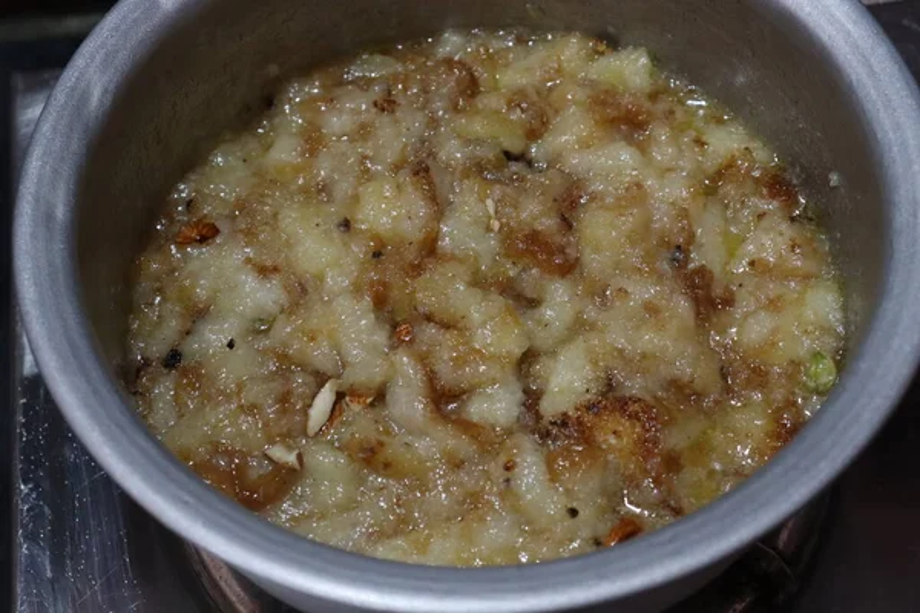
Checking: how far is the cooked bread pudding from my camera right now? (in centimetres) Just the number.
37.3
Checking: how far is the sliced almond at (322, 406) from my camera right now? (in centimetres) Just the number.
36.7
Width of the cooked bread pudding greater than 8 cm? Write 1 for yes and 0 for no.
1
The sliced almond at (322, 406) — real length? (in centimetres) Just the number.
1.4
